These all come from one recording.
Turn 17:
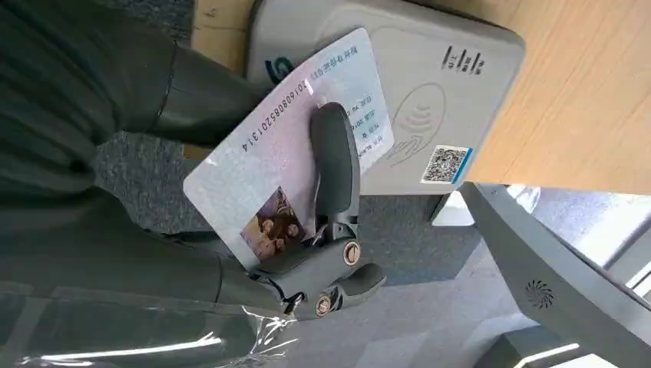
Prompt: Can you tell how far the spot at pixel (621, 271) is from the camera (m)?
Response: Close to 2.24 meters.

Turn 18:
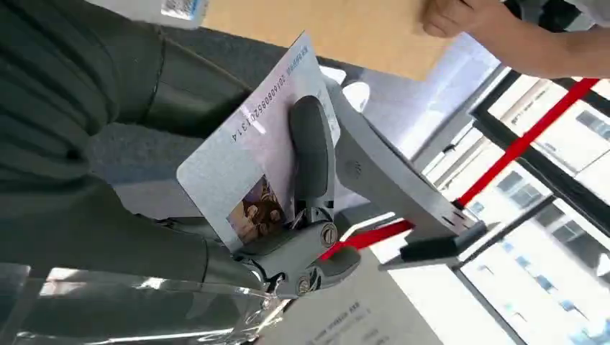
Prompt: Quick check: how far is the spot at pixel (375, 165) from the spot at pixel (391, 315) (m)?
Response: Estimated: 2.09 meters.

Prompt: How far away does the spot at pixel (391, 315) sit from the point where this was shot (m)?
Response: Depth: 2.80 meters.

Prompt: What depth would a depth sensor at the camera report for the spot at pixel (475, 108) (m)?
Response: Maybe 3.05 meters.

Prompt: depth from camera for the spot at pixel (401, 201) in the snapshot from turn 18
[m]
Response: I'd estimate 1.19 meters.

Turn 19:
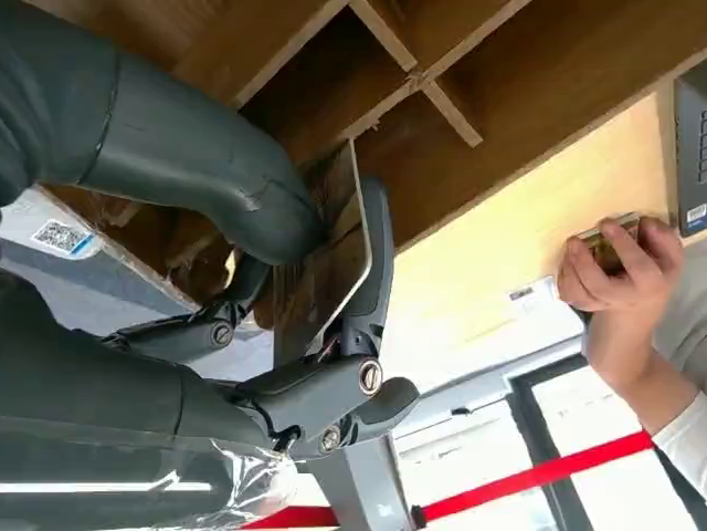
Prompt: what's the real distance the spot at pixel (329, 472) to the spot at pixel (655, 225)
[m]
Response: They're about 1.01 meters apart.

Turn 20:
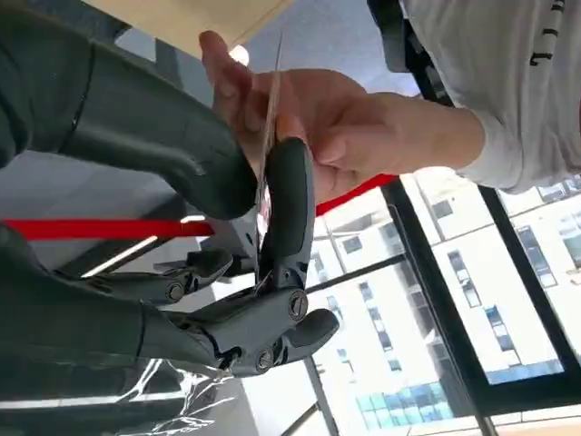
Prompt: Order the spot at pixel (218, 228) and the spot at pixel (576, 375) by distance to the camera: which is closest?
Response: The spot at pixel (218, 228) is closest.

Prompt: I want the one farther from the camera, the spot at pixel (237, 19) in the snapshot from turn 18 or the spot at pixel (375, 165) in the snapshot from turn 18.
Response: The spot at pixel (375, 165) in the snapshot from turn 18.

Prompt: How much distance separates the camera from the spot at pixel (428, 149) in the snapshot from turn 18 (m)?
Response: The depth is 3.29 meters.

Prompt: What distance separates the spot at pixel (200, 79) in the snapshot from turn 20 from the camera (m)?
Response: Somewhere near 1.40 meters.

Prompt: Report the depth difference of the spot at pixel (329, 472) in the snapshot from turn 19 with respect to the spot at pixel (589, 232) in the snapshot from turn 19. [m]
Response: Around 0.75 meters, I think.

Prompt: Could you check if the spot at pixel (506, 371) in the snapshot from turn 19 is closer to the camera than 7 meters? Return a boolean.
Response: True

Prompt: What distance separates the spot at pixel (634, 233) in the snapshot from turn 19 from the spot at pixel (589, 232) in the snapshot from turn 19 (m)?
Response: Straight line: 0.04 meters.

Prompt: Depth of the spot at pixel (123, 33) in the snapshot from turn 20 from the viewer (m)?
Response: 1.38 meters from the camera.

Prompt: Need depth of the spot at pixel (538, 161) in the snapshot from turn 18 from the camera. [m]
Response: 2.72 meters or so.

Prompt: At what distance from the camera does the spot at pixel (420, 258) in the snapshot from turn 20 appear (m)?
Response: Somewhere near 3.10 meters.

